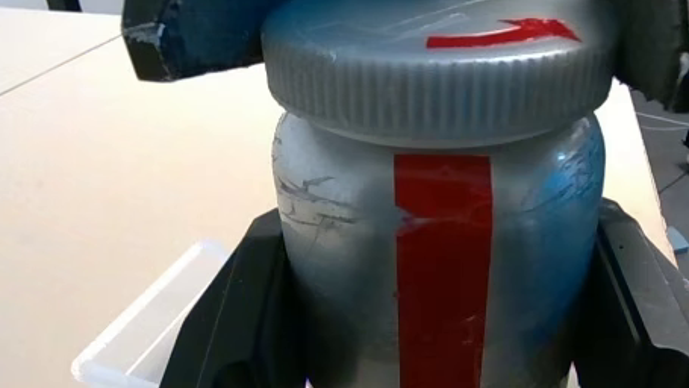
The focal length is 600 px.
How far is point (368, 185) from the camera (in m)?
0.08
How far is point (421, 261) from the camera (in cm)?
7.7
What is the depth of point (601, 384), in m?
0.09
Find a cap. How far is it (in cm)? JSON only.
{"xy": [433, 55], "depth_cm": 6.8}
